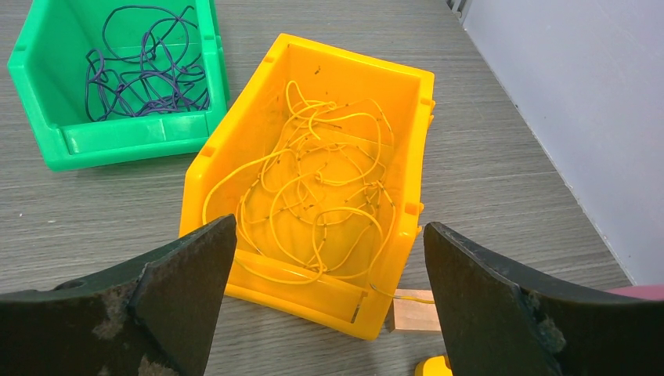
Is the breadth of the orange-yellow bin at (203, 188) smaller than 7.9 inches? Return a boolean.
true
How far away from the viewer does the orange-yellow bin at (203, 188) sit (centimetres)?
Looks like 17.8 centimetres.
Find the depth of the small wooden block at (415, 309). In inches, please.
Around 8.4 inches.
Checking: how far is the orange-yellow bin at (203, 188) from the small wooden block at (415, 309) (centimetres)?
approx 14.7 centimetres
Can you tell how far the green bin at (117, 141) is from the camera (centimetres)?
Approximately 22.9 centimetres.
